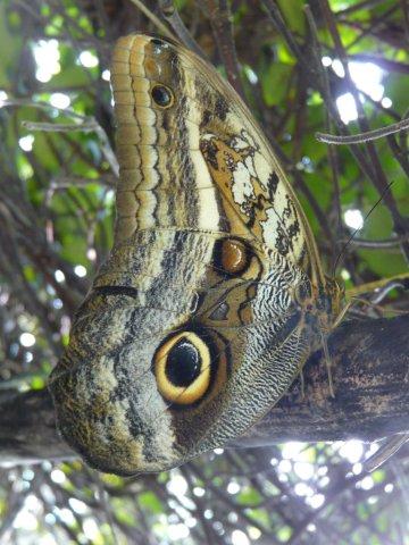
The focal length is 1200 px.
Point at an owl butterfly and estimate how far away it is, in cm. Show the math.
Pixel: (190, 276)
Edges: (169, 467), (207, 65)
Span in pixels = √((207 − 169)² + (467 − 65)²) = 404 px
Physical span ≈ 8.5 cm
Depth = focal length × physical span / span in pixels = 1200 × 8.5 / 404 = 25.2 cm
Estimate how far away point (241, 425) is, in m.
0.253
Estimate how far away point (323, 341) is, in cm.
25.0
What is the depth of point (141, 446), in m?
0.250
